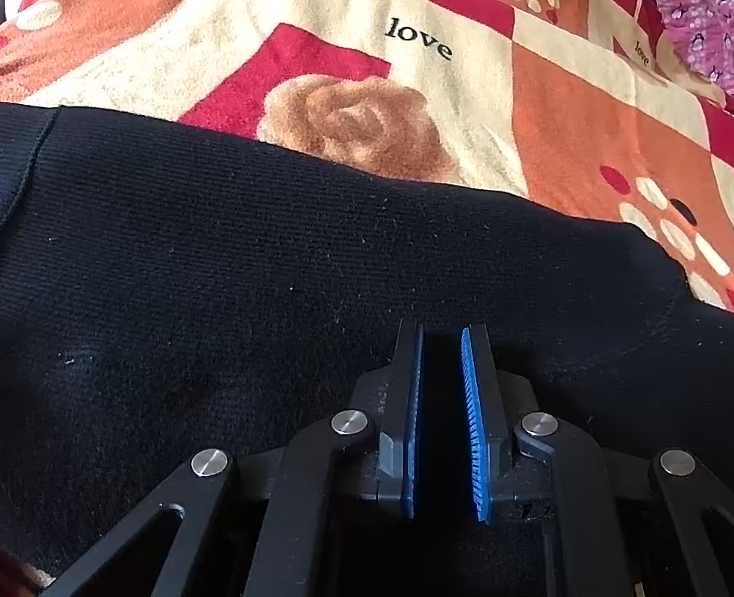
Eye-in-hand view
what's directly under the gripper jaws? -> A dark, ribbed-looking garment is under the jaws.
How far is the spot at (x=59, y=133) from where the picture was taken? -> 11.7cm
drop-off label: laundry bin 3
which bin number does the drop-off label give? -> bin 3
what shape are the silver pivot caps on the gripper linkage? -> The silver caps are round.
Which is farther from the spot the photo was taken from, the spot at (x=327, y=455) or the black ribbed-knit pants at (x=209, y=281)? -> the black ribbed-knit pants at (x=209, y=281)
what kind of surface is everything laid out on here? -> It's a colorful patterned cloth, like a bedsheet or blanket, with flowers and printed words.
